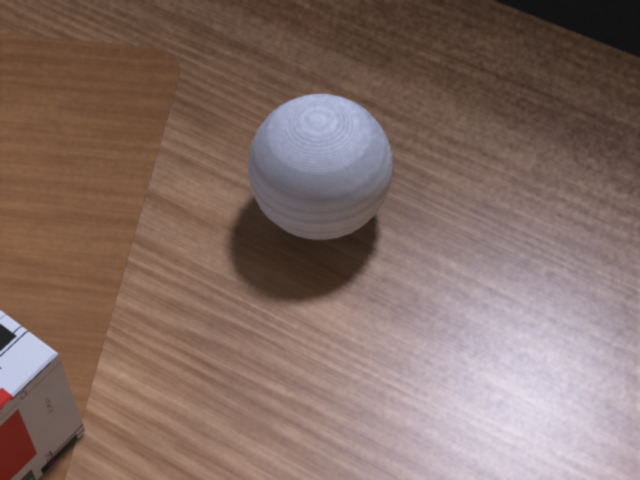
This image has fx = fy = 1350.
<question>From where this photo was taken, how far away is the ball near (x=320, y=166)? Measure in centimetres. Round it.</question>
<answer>50</answer>
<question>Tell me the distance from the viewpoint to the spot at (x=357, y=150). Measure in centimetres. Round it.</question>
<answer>50</answer>
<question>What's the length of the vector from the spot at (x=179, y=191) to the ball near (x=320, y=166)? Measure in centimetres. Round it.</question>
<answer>8</answer>
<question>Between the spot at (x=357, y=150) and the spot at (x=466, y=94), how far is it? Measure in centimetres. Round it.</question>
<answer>10</answer>
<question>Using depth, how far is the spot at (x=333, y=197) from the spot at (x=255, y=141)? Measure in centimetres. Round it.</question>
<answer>4</answer>
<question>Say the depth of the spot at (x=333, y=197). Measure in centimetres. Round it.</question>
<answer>50</answer>
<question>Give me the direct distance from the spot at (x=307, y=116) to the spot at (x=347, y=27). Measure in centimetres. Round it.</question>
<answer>12</answer>
